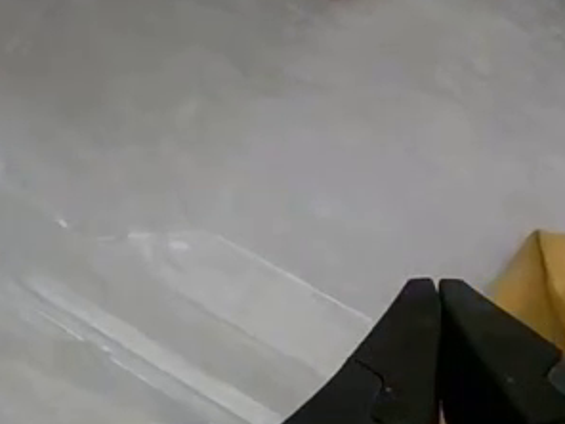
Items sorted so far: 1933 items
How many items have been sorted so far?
1933 items

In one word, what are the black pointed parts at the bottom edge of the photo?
Gripper

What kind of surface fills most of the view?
Most of the view is a plain, smooth-looking grey surface.

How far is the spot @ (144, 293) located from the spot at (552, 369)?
230mm.

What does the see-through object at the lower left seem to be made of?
It seems to be made of clear plastic.

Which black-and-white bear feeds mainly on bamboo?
The giant panda

